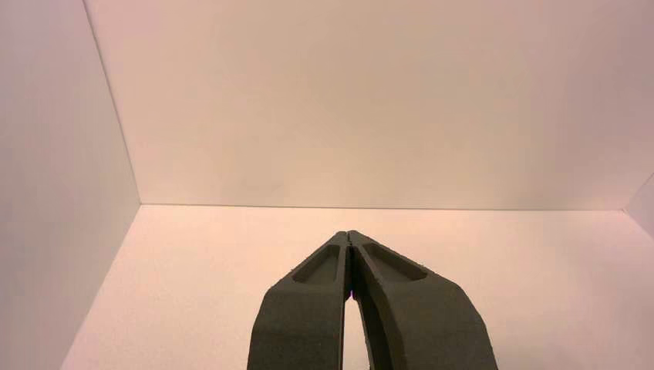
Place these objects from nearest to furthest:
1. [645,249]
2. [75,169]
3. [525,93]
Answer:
[75,169] → [525,93] → [645,249]

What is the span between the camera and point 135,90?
0.499m

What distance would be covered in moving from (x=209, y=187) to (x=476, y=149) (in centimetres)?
48.9

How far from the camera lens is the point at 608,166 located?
63.8 centimetres

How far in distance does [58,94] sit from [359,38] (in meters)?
0.389

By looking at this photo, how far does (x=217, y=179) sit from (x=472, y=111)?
45.6cm

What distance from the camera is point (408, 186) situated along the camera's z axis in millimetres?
639

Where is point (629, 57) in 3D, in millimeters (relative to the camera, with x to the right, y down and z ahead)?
(466, -198, 509)

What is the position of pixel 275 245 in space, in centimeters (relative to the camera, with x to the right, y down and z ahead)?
(-8.8, 10.4, 58.4)

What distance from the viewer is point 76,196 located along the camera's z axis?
0.437 metres

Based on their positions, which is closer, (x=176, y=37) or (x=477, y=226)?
(x=176, y=37)

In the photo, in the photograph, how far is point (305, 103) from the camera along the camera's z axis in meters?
0.524

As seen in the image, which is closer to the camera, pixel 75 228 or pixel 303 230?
pixel 75 228

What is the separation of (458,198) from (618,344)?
32.1 cm

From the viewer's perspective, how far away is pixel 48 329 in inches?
15.24

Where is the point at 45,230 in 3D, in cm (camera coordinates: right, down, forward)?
(-32.5, 5.2, 38.2)

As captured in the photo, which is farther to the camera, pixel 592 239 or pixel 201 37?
pixel 592 239

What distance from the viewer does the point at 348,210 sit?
2.184ft

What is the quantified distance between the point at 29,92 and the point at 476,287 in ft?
2.135

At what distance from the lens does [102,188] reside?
0.495 m

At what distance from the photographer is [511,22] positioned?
46.7 cm

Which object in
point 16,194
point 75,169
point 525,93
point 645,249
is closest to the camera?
point 16,194

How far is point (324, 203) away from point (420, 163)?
0.647 feet
